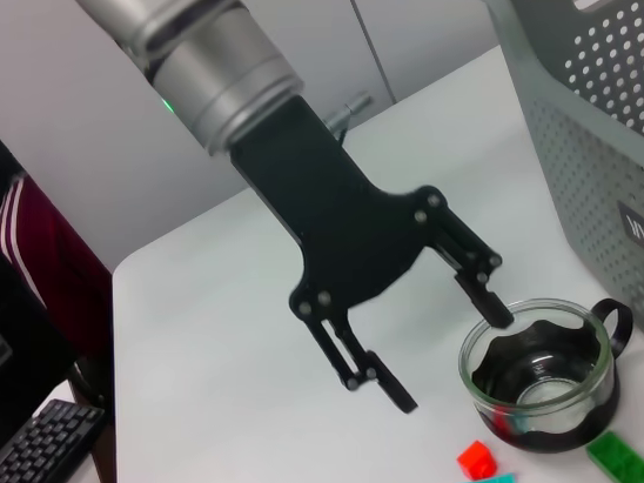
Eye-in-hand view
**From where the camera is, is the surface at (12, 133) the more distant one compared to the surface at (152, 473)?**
Yes.

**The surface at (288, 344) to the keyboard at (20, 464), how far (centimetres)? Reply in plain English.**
Roughly 49.6 centimeters in a straight line.

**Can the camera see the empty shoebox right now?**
No.

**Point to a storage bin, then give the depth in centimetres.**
(612, 141), 28.0 centimeters

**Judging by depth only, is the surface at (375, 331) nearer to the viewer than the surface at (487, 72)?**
Yes.

